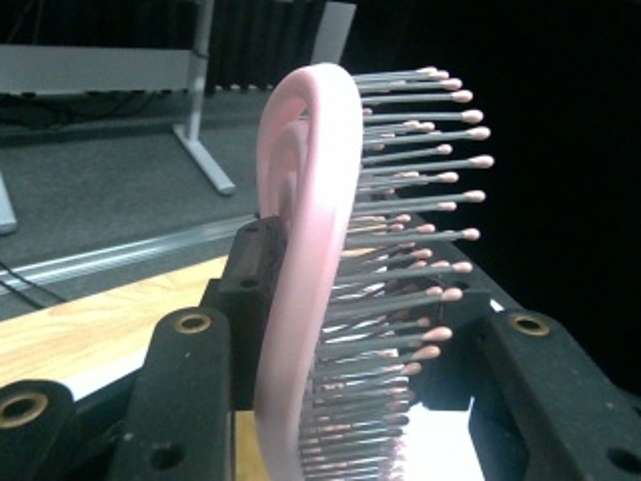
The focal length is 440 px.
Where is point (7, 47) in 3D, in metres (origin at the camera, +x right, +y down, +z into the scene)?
(-0.947, -0.585, 1.247)

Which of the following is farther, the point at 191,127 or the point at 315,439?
the point at 191,127

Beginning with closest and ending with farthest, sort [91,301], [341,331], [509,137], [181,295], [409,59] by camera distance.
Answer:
[341,331] < [91,301] < [181,295] < [509,137] < [409,59]

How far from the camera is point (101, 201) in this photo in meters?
1.42

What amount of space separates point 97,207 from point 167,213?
22.5 cm

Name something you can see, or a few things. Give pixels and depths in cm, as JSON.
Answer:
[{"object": "pink hairbrush", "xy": [307, 249], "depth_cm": 6.5}]

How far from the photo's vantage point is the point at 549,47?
35.71 inches

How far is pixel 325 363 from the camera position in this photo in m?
0.08

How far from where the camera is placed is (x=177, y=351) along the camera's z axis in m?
0.07

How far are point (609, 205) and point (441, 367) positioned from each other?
3.057 ft

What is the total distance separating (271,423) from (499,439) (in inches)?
1.47

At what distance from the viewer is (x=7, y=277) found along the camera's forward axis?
110.1 cm

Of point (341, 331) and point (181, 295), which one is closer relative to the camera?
point (341, 331)

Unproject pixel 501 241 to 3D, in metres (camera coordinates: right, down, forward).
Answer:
(0.426, 0.002, 1.054)

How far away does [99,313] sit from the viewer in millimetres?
426

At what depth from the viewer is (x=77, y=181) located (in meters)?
1.46

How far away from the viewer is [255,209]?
162.1 centimetres

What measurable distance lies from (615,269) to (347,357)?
953 mm
